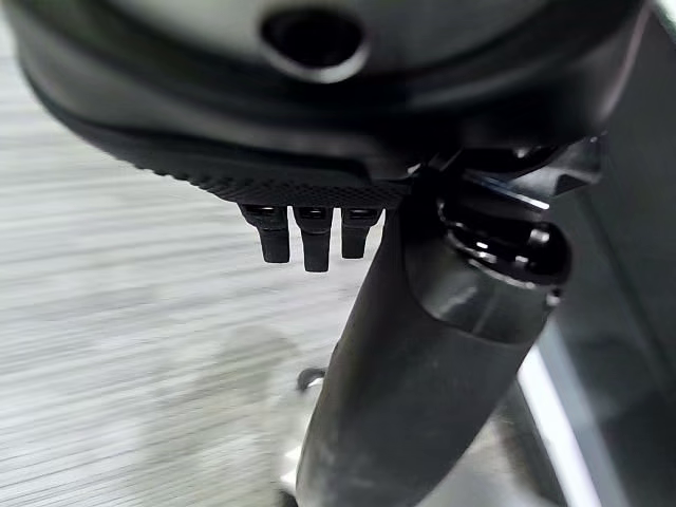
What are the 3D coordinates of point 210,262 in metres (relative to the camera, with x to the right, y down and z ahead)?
(-0.279, -0.007, 0.628)

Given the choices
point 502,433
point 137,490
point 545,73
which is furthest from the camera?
point 502,433

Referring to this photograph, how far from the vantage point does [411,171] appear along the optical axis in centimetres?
6.5

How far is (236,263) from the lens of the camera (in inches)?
25.19

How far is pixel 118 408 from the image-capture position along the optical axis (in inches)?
20.86

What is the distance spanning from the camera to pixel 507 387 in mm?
71

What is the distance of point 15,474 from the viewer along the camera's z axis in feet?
1.542

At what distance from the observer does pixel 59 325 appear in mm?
535

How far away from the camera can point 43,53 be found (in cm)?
4.5

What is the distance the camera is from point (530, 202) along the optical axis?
2.74 inches

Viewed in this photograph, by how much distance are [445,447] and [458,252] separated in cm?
4.6

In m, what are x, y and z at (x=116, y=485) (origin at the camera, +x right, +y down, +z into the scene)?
(-0.375, 0.348, 0.505)

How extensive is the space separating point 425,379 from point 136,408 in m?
0.637

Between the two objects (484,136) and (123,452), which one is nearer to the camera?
(484,136)

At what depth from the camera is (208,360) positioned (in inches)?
23.00

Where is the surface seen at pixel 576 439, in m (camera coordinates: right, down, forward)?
(0.387, 0.302, 0.555)

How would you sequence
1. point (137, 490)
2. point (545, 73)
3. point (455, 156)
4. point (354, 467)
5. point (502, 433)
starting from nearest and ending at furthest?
point (545, 73), point (455, 156), point (354, 467), point (137, 490), point (502, 433)

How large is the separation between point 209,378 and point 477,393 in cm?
60.9

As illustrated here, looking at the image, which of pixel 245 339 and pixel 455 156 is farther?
pixel 245 339

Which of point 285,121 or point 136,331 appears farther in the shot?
point 136,331

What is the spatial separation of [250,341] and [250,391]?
0.089 m

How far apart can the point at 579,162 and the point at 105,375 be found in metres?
0.689

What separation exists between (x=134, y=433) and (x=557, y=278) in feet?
2.201
